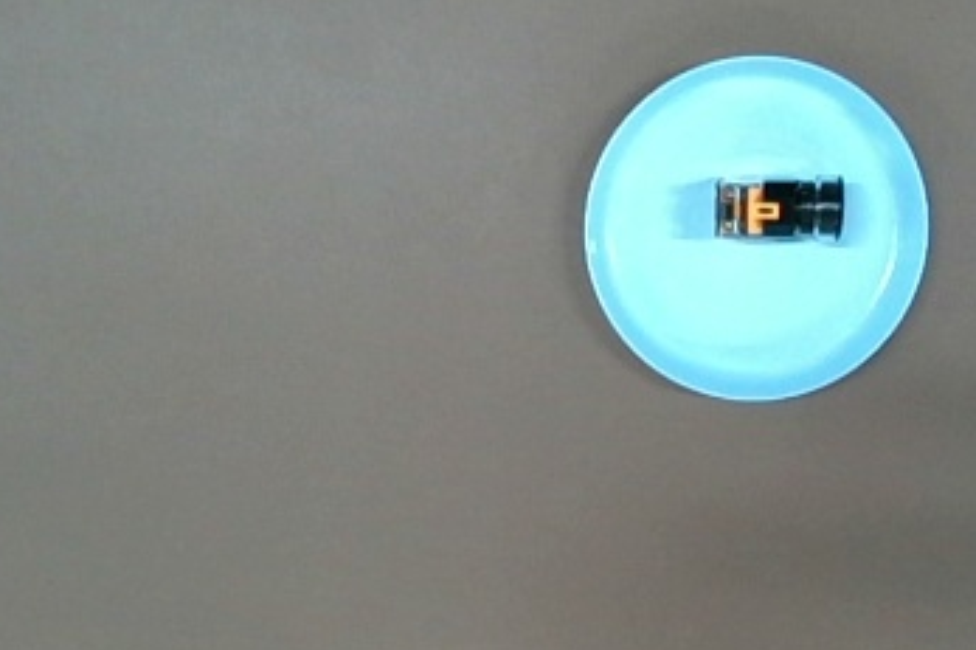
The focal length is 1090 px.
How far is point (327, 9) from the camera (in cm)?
59.7
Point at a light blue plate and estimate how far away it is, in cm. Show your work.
Location: (749, 322)
Endpoints: (756, 57), (756, 400)
Size in the image = 400 - 57 = 343 px
Physical size: about 18.7 cm
Distance = focal length * physical size / size in the image = 1090 * 18.7 / 343 = 59.4 cm
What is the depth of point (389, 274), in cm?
61.7
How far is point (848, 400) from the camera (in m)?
0.626
